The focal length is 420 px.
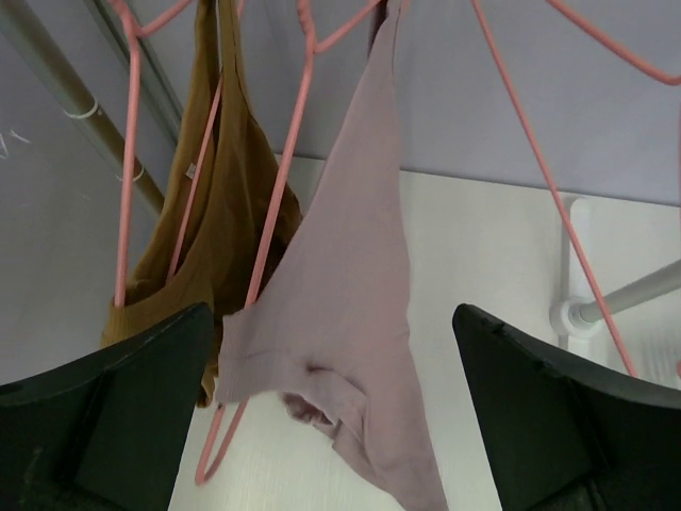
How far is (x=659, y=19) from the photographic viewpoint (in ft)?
1.21

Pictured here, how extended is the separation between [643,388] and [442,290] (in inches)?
20.21

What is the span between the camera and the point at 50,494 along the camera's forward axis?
68 mm

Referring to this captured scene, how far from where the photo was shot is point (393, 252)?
44.8 centimetres

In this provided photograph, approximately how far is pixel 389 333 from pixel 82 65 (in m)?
0.43

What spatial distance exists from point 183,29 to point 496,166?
44.6 cm

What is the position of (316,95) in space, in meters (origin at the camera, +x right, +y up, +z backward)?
(-0.032, 0.206, -0.518)

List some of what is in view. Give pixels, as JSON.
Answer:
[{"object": "pink hanger", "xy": [275, 213]}]

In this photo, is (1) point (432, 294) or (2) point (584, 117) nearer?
(2) point (584, 117)

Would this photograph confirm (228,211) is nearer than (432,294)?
Yes

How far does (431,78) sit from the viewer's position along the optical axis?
0.47m

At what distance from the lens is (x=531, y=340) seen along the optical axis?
0.11 m

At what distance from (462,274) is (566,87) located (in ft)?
0.86

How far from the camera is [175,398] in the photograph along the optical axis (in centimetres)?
11.4

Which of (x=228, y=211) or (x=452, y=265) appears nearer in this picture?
(x=228, y=211)

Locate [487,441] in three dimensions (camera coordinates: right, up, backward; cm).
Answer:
(4.2, -5.2, -11.8)

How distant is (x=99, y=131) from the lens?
0.28 meters

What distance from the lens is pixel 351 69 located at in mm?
472
